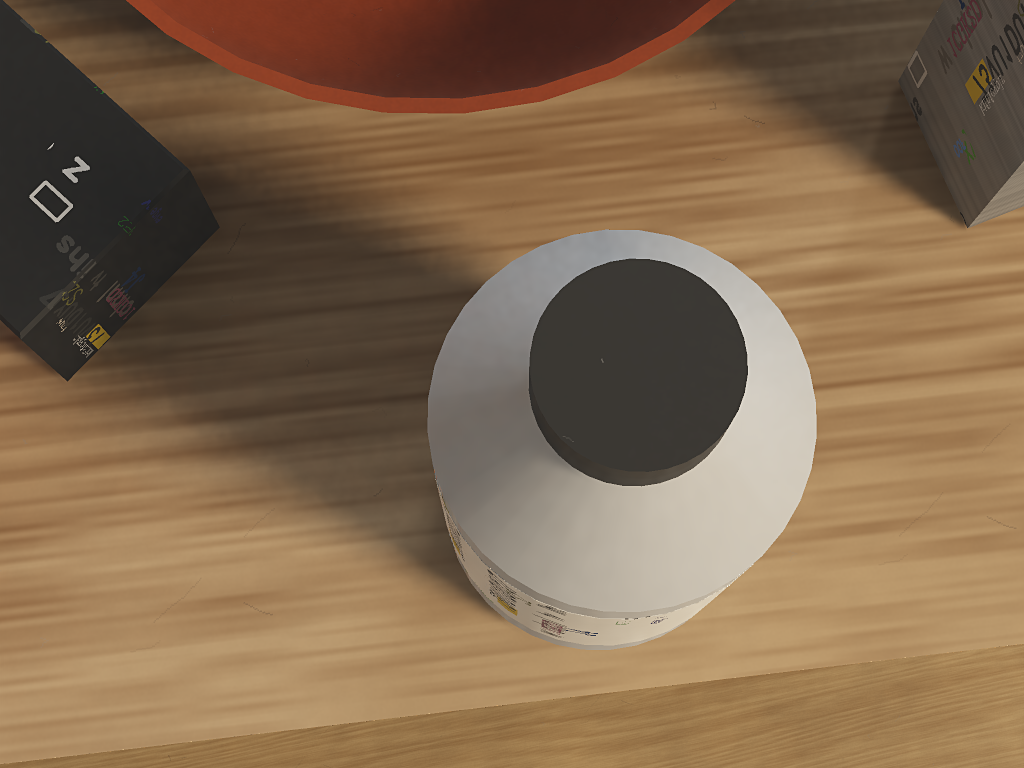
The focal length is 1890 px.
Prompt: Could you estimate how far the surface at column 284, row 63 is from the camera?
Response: 36.7 centimeters

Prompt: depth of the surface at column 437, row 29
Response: 39.4 centimeters

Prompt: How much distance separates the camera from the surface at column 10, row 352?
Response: 39.0 centimeters

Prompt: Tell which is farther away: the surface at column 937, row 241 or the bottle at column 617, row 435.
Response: the surface at column 937, row 241

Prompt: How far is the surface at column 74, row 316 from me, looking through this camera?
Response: 36.5 centimeters

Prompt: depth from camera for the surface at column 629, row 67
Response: 35.3 centimeters

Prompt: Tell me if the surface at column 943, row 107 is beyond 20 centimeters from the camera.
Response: yes

